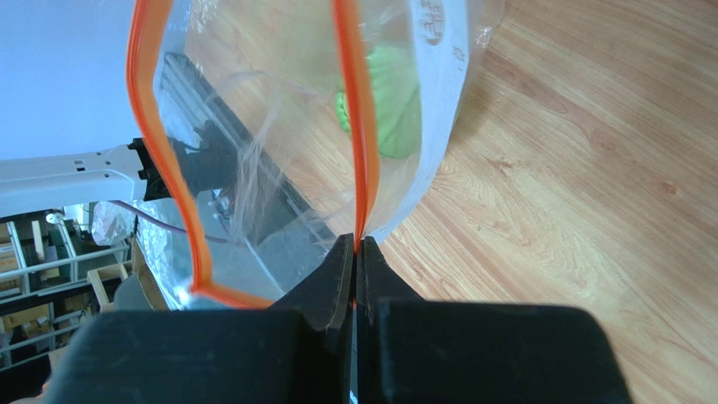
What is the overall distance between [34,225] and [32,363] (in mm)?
1390

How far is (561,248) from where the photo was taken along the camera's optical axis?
0.287 meters

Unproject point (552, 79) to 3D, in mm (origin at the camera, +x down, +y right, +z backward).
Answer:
(-92, 151, -273)

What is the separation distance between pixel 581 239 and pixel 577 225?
0.037 ft

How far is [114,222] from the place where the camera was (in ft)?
3.148

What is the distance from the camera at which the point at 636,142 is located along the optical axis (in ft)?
0.801

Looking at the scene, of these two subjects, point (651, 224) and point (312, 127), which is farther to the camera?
point (312, 127)

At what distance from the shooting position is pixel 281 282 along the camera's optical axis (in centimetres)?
55.8

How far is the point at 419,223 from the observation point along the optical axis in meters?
0.377

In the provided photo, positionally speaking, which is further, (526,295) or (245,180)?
(245,180)

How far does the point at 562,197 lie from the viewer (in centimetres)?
28.1

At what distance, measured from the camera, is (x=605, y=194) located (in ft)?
0.857

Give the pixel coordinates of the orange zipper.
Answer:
[355, 118]

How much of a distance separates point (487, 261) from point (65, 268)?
4.678 metres

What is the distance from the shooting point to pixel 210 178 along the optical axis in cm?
59.5

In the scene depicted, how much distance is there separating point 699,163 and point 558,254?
106mm

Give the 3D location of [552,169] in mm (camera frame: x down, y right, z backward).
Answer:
(-25, 156, -282)

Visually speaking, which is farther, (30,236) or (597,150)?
(30,236)
